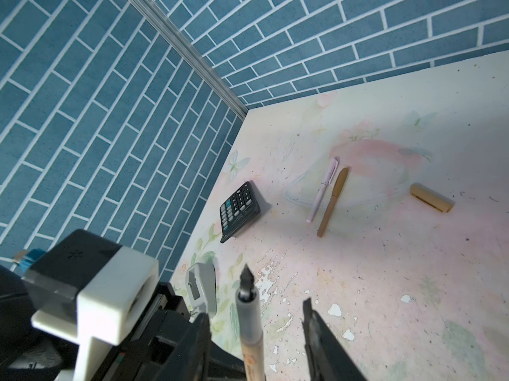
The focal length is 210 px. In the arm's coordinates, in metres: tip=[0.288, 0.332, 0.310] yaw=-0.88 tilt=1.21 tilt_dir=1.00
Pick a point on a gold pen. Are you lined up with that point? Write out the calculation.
Gold pen: at (336, 191)
Going straight down, the gripper lands at: (392, 350)
Offset right in the image ~ -0.008 m
Offset up in the image ~ 0.244 m
Image right, in the arm's axes = (cos(yaw), sin(yaw)) = (cos(-0.88), sin(-0.88)) = (0.637, -0.771)
Image up, in the arm's axes = (-sin(yaw), cos(yaw)) = (0.771, 0.637)
Move = offset right * image right + offset up * image up = -0.008 * (0.637, -0.771) + 0.244 * (0.771, 0.637) = (0.183, 0.162) m
Target = tip + move = (0.288, 0.332) + (0.183, 0.162) = (0.471, 0.494) m
Length of the move = sqrt(0.183**2 + 0.162**2) = 0.244 m
Lined up (within 0.02 m)? 0.244 >= 0.02, so no
